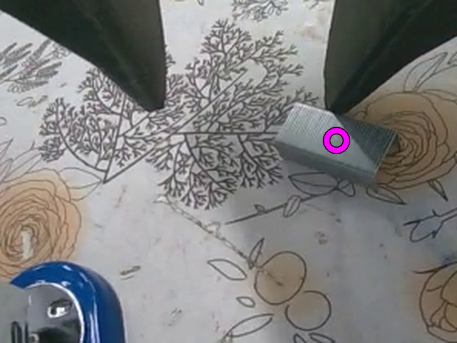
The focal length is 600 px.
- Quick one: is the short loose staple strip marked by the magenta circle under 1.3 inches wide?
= Yes.
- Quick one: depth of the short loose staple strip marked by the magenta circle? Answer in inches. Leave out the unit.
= 5.5
